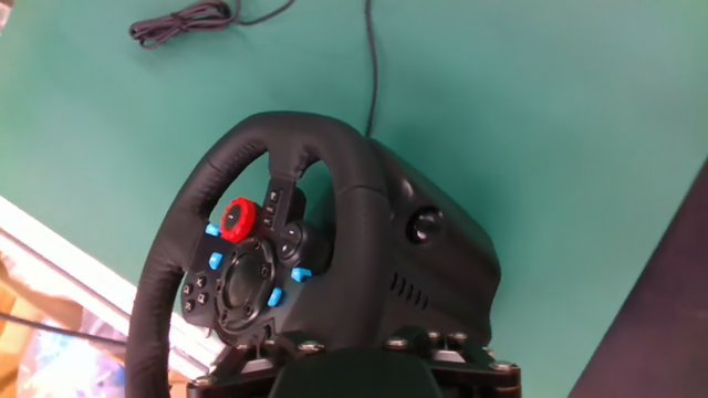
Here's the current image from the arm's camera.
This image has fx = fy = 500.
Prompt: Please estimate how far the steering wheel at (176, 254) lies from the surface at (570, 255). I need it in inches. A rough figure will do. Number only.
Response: 15

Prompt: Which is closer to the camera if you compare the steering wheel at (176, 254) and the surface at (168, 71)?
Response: steering wheel at (176, 254)

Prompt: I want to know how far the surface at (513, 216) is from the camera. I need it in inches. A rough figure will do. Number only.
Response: 20

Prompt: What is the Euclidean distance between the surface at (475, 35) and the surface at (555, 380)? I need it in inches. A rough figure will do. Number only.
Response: 14

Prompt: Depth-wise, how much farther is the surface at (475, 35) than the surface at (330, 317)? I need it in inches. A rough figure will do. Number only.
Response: 9

